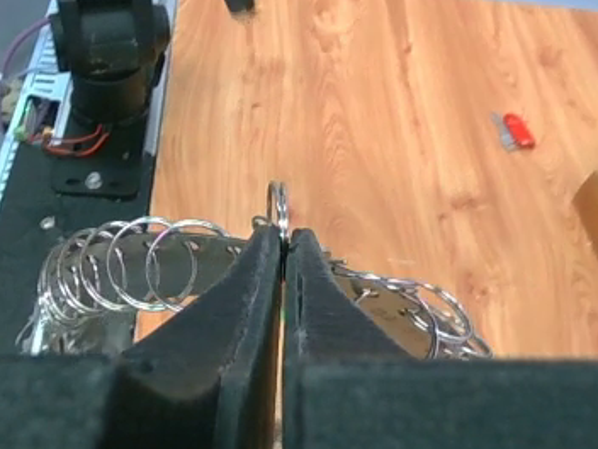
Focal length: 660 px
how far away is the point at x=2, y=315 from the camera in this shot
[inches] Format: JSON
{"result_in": 19.1}
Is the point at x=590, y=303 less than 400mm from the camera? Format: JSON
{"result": false}
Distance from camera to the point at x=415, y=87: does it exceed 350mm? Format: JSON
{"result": true}
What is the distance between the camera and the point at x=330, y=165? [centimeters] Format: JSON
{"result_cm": 61.2}
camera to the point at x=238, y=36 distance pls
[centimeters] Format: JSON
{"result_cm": 69.5}
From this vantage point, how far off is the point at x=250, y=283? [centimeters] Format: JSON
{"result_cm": 10.9}
